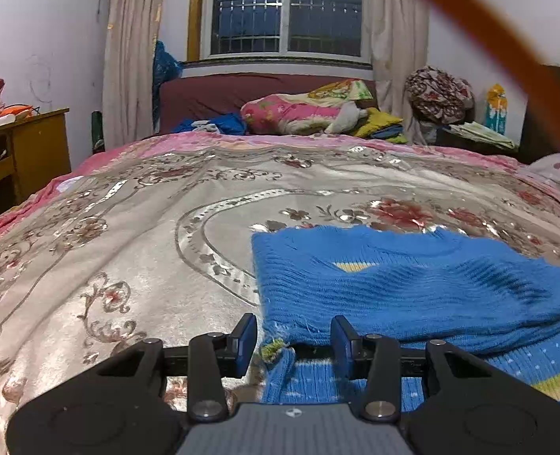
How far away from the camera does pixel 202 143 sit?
94.5 cm

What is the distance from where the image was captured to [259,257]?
237 millimetres

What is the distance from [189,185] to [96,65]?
2.169m

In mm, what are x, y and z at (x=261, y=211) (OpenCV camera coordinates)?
(-24, -22, 393)

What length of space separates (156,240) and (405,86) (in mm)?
2076

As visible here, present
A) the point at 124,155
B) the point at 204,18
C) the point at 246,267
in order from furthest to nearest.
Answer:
1. the point at 204,18
2. the point at 124,155
3. the point at 246,267

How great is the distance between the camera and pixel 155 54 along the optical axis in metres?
1.844

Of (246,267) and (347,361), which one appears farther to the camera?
(246,267)

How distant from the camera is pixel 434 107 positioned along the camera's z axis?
1.653 meters

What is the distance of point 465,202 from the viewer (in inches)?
19.46

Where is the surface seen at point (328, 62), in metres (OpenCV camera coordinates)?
(0.346, -1.252, 1.959)

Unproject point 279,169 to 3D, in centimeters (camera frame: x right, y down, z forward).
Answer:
(-0.1, -11.9, 59.6)

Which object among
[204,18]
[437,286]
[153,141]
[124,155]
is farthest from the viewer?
[204,18]

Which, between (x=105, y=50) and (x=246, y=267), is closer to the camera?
(x=246, y=267)

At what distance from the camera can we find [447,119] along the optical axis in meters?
1.642

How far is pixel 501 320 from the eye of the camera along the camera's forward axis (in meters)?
0.162

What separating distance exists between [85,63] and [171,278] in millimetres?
2318

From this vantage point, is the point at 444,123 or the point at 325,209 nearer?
the point at 325,209

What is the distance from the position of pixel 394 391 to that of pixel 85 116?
246.5cm

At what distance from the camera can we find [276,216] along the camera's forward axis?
38.3 centimetres

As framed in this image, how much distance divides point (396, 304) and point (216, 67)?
2.303 meters

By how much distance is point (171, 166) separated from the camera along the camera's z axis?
0.669m

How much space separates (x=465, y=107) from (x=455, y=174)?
54.21 inches
